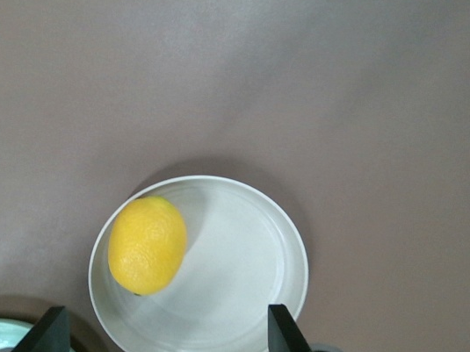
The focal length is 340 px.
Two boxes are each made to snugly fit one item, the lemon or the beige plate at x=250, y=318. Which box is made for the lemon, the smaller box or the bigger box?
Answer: The smaller box
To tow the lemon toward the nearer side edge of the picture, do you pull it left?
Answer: Yes
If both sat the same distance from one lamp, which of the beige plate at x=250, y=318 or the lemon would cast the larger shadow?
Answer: The beige plate
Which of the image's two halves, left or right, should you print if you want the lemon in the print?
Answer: Left
